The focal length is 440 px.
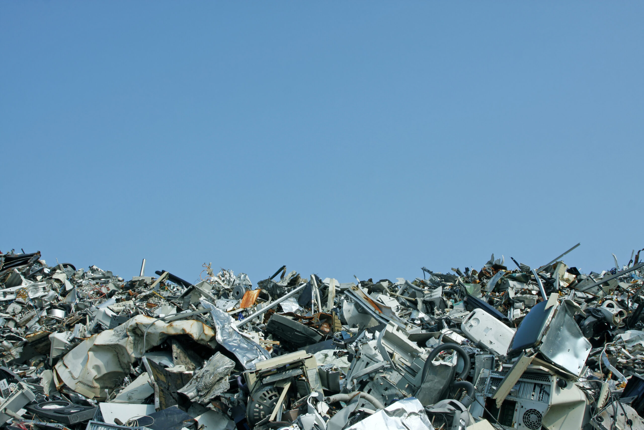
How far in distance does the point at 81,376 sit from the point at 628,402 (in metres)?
7.98

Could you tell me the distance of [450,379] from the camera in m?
5.44

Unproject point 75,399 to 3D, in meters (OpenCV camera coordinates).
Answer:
(-3.95, 2.95, 7.02)

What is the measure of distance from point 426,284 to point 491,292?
95.2 inches

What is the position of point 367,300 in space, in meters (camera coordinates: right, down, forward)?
(0.93, 1.76, 9.03)

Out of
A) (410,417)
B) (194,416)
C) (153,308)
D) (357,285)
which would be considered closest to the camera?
(410,417)

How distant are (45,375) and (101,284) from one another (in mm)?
6705

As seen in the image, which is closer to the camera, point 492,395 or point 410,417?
point 410,417

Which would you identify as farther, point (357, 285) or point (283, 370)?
point (357, 285)

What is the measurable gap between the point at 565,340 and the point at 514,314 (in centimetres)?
449

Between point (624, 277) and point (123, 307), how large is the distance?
42.9 feet

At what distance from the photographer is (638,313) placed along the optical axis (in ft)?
27.5

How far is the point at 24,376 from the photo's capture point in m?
7.88

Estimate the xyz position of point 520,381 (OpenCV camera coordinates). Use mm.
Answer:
(2332, 1955, 5160)

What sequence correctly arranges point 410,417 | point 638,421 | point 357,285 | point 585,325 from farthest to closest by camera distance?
point 357,285, point 585,325, point 638,421, point 410,417

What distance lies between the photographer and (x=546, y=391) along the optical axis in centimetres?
490

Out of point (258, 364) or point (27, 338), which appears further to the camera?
point (27, 338)

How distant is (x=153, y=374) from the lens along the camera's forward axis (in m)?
6.42

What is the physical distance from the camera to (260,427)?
5.25 metres

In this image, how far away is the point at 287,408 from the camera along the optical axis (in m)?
5.44

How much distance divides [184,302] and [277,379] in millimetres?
6149

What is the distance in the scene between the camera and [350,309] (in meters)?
9.52

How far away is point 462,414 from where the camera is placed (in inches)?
180
